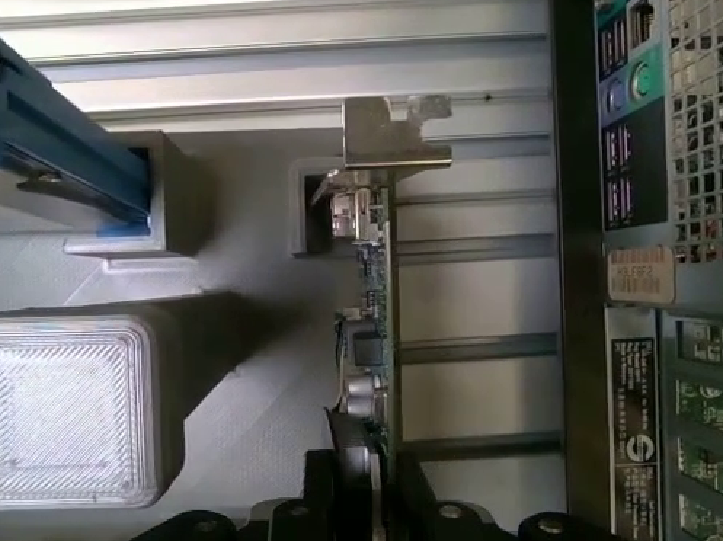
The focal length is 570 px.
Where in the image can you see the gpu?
(376, 303)

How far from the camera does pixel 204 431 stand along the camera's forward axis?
0.22 metres

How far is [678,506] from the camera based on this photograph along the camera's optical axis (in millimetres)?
213

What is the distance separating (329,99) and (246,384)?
0.12 metres

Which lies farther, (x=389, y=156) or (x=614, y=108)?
(x=614, y=108)

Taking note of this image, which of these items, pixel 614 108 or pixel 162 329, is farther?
pixel 614 108

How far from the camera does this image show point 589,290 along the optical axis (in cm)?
21.8

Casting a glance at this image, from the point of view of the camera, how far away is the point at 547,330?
231 mm

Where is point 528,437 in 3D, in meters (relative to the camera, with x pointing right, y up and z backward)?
(0.066, -0.066, -0.230)

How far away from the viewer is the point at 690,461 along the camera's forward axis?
0.21 meters

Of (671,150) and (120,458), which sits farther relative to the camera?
(671,150)

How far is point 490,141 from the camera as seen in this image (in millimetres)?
232

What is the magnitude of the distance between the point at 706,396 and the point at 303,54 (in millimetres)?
198

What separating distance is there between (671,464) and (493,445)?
0.06 metres

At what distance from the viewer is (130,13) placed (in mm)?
224

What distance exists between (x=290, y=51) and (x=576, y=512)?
0.683 feet

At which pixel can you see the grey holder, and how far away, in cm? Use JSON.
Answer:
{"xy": [249, 373], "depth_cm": 21.8}

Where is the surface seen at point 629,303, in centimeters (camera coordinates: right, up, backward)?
(9.3, -1.2, -20.5)

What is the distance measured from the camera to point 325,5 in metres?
0.23
